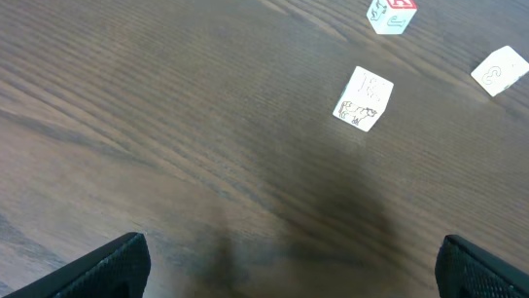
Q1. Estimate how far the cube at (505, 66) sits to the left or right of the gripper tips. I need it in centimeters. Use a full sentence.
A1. The sideways correction needed to align the end effector with the cube at (505, 66) is 19.2 cm to the right.

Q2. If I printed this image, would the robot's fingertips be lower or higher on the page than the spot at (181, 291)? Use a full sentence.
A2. The robot's fingertips are higher in the image.

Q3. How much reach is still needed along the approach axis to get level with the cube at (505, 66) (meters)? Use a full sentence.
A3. Along the gripper's pointing direction, the cube at (505, 66) lies ahead of the fingertips by 0.209 m.

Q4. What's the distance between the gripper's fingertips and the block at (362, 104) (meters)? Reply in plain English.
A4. Straight-line range from the fingertips to the block at (362, 104): 0.146 m.

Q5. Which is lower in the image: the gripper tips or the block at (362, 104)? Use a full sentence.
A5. In the image, the gripper tips appear lower than the block at (362, 104).

